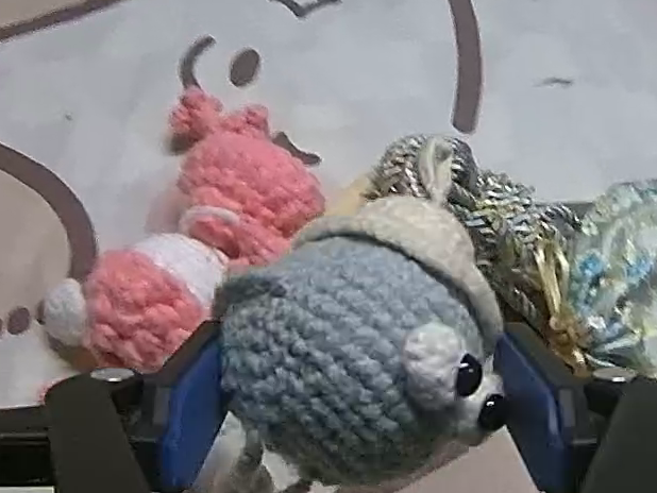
Input: A curtain drawn sideways across the camera's view hides the grey crochet mouse sooner than the pink crocheted toy. Was it drawn from the left or right?
Output: Right
Input: From the camera's view, would pushing the grey crochet mouse on its right side make it slide toward the pink crocheted toy?
Output: Yes
Input: Rotating the picture 90 degrees counterclockwise, which would sit farther left, the pink crocheted toy or the grey crochet mouse?
Output: The pink crocheted toy
Input: Leaving out the nearer of the pink crocheted toy and the grey crochet mouse to the camera, is the pink crocheted toy the one left?
Output: Yes
